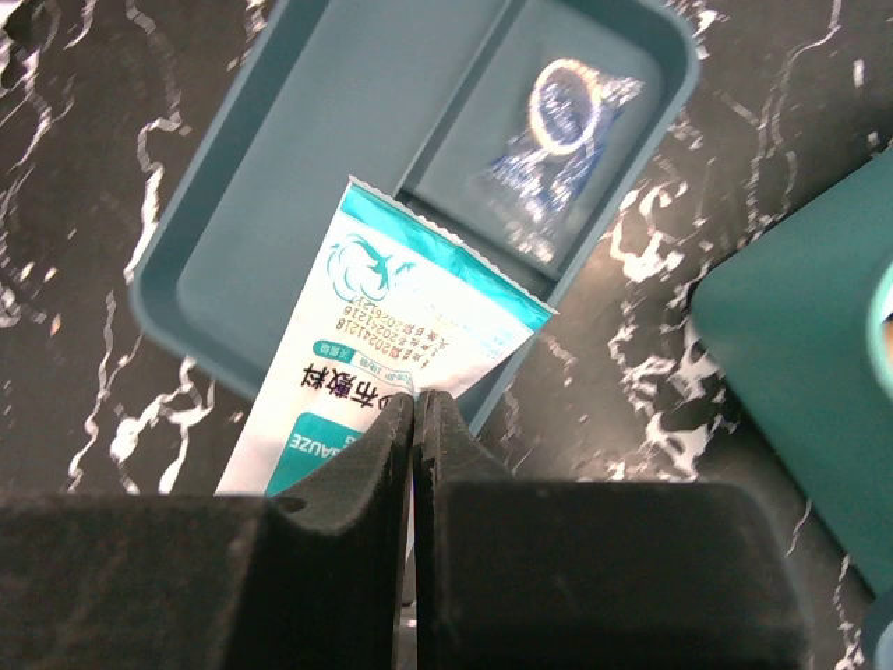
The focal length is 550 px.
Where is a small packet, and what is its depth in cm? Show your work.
Position in the image: (532, 184)
Edge pixels: (507, 231), (592, 67)
Apparent span = sqrt((592 - 507)**2 + (231 - 67)**2) = 185 px
True span ~ 7.3 cm
Depth = focal length * true span / apparent span = 550 * 7.3 / 185 = 21.7 cm
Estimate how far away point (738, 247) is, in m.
0.24
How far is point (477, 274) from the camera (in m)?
0.13
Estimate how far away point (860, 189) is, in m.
0.19
